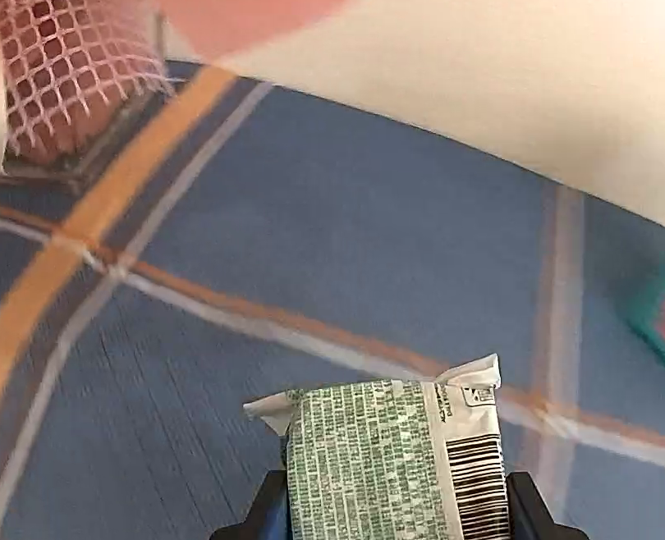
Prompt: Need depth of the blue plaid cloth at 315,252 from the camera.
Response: Approx. 0.207 metres

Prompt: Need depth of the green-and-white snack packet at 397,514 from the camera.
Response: Approx. 0.089 metres

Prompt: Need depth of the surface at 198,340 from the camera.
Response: Approx. 0.175 metres

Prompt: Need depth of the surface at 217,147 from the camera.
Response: Approx. 0.240 metres

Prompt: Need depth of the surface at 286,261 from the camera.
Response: Approx. 0.202 metres

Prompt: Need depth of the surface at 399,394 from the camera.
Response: Approx. 0.104 metres

